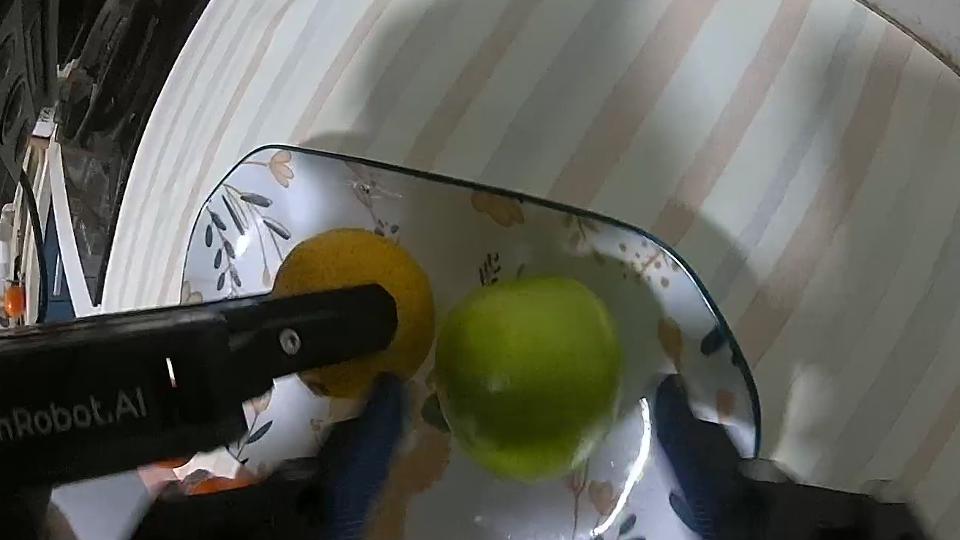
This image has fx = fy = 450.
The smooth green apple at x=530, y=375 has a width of 48 millimetres.
